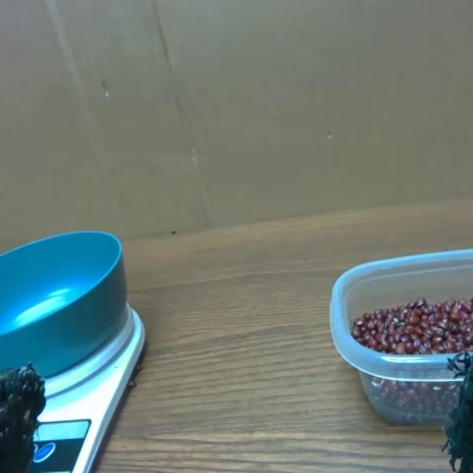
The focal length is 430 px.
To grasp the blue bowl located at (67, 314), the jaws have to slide left.
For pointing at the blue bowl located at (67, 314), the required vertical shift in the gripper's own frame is down.
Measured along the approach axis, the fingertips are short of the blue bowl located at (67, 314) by 0.189 meters.
